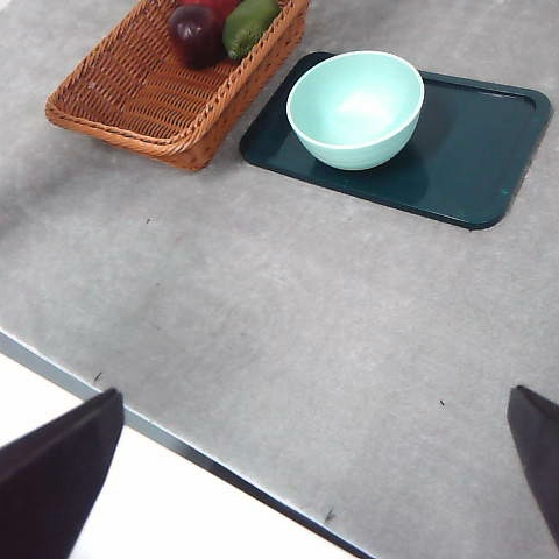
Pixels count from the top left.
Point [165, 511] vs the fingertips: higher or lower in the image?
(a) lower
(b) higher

a

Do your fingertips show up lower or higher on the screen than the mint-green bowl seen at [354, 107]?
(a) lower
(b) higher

a

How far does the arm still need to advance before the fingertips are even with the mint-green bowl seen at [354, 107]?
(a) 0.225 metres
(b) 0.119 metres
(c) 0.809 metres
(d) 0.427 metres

d

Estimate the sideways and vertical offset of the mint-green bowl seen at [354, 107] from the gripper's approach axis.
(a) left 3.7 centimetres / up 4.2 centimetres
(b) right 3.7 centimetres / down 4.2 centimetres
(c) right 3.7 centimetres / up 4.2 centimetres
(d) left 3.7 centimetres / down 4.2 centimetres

c

